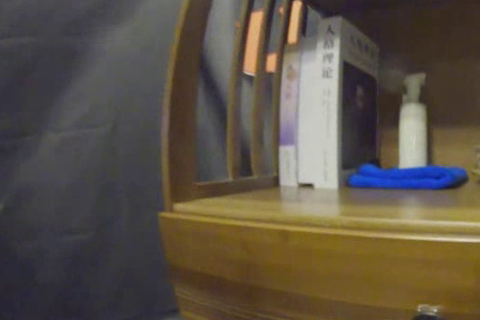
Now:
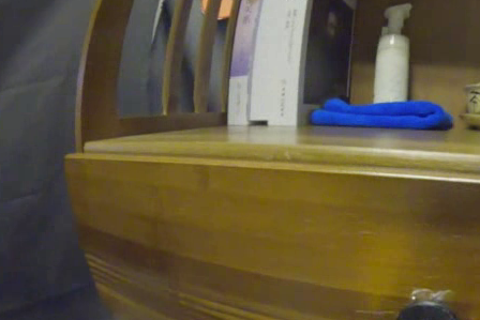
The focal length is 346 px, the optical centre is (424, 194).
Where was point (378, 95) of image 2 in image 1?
[403, 158]
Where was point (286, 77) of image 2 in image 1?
[327, 148]
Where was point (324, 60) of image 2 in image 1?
[355, 129]
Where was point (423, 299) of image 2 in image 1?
[427, 313]
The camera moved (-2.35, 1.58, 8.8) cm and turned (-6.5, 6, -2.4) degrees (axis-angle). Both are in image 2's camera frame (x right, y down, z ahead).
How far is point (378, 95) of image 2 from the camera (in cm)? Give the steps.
Match in image 1: (403, 158)
Lens distortion: too large to triangulate
Depth by eye ≈ 41.9 cm
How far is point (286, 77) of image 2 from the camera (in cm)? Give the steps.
Match in image 1: (327, 148)
Lens distortion: too large to triangulate
Depth by eye ≈ 31.9 cm
